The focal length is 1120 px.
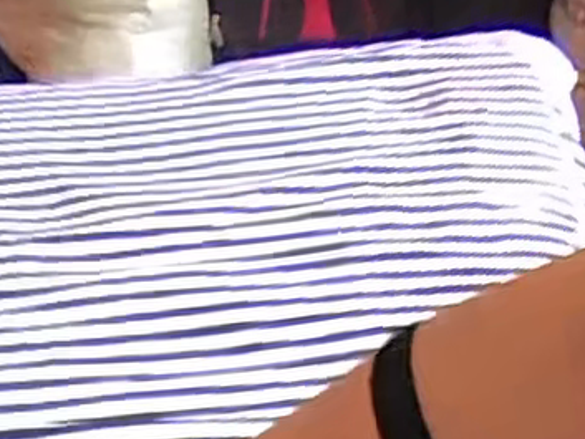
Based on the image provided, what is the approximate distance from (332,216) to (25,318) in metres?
0.241

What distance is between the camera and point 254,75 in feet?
3.521

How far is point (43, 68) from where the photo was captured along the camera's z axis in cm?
183.2

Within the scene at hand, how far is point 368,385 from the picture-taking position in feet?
1.458

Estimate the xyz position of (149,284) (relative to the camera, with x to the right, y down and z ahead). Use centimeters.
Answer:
(-10.5, 4.8, 84.0)

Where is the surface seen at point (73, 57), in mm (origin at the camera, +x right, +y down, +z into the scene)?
(-350, -261, 1812)

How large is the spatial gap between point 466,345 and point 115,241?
513mm

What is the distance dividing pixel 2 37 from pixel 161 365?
1127 mm

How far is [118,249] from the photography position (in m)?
0.869

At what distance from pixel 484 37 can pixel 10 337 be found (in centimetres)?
53.7

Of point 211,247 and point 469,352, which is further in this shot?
point 211,247

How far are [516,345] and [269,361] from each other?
379mm

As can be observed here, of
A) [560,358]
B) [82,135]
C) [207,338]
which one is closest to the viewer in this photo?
[560,358]

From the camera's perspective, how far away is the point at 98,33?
1744 millimetres

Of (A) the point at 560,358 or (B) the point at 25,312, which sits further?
(B) the point at 25,312

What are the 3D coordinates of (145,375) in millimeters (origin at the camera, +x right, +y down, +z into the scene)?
(-99, 105, 768)

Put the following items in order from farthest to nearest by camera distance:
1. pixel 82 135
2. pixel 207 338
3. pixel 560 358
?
1. pixel 82 135
2. pixel 207 338
3. pixel 560 358

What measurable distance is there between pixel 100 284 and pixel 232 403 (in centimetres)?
16.9

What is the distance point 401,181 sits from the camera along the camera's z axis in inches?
35.93

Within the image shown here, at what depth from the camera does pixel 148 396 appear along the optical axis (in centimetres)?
74.6

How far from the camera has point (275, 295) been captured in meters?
0.812

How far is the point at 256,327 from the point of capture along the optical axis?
0.788 m
